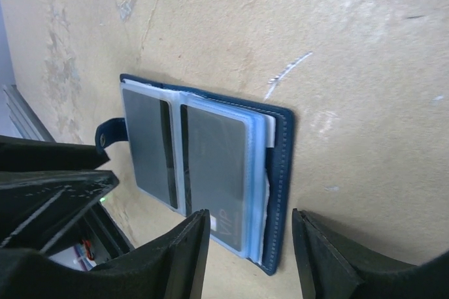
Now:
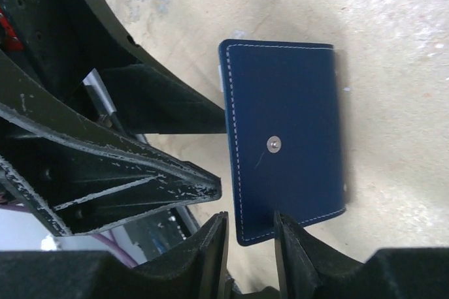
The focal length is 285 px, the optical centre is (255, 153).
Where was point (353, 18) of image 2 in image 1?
[188, 63]
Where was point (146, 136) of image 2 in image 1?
[100, 201]
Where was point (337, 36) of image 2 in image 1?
[184, 81]
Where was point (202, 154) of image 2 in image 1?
[138, 208]
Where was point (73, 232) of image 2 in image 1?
moved
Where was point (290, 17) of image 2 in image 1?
[151, 73]
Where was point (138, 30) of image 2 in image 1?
[69, 107]
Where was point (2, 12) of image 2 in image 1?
out of view
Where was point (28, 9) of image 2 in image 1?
out of view
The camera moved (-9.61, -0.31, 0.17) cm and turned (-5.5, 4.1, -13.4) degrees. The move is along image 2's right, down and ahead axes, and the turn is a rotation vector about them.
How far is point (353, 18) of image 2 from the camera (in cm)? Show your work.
Same point in image 1: (188, 63)
Lens distortion: small
Corrected for the turn = (188, 63) rotated by (5.5, -4.1, 13.4) degrees = (191, 14)
Disparity in x = 191 - 353 = -162 px
Pixels from centre = 191 - 255 = -64 px
Depth = (focal length * move right - pixels from centre * move ahead) / disparity = (285 * (-9.61) - (-64) * 0.17) / (-162) = (-2738.85 - (-10.88)) / (-162) = -2727.97 / (-162) = 16.8 cm
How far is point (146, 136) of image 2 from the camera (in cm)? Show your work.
Same point in image 1: (100, 201)
Lens distortion: small
Corrected for the turn = (100, 201) rotated by (5.5, -4.1, 13.4) degrees = (69, 134)
Disparity in x = 69 - 146 = -77 px
Pixels from centre = 69 - 255 = -186 px
Depth = (focal length * move right - pixels from centre * move ahead) / disparity = (285 * (-9.61) - (-186) * 0.17) / (-77) = (-2738.85 - (-31.62)) / (-77) = -2707.23 / (-77) = 35.2 cm
